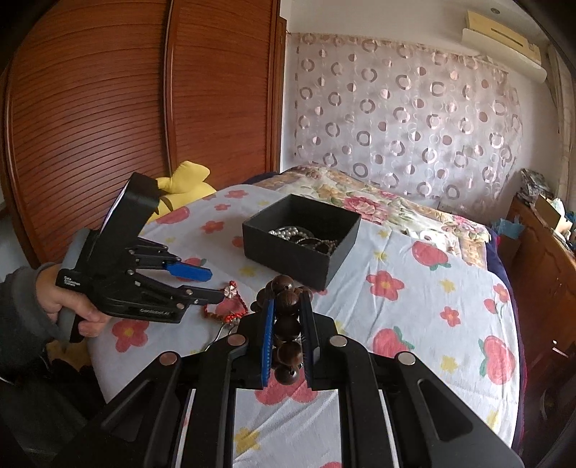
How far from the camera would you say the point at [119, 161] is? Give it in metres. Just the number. 0.630
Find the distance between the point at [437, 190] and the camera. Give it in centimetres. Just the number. 165.8
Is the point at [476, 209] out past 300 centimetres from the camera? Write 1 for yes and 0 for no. 0
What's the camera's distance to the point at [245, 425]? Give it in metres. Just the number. 0.135
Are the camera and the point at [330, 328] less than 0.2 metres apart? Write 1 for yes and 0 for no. 1
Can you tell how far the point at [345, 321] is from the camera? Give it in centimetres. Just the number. 23.1
